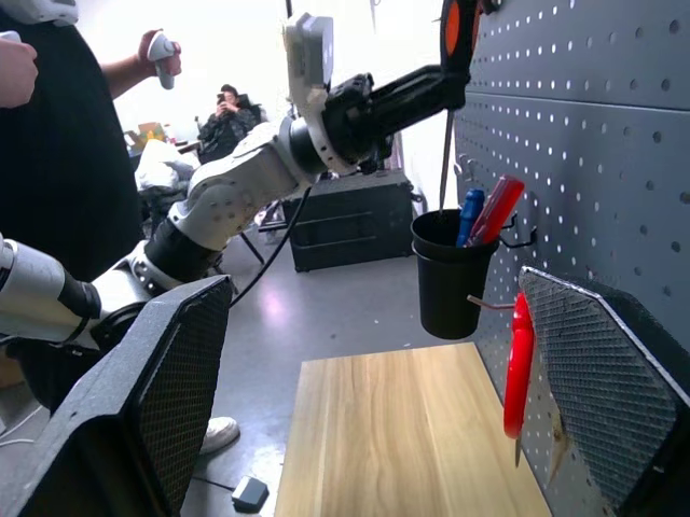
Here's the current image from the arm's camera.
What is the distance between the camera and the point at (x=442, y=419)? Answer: ~0.548 meters.
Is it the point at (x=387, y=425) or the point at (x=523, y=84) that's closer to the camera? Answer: The point at (x=523, y=84).
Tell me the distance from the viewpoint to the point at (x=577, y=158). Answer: ~0.301 meters.
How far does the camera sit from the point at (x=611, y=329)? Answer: ~0.071 meters.
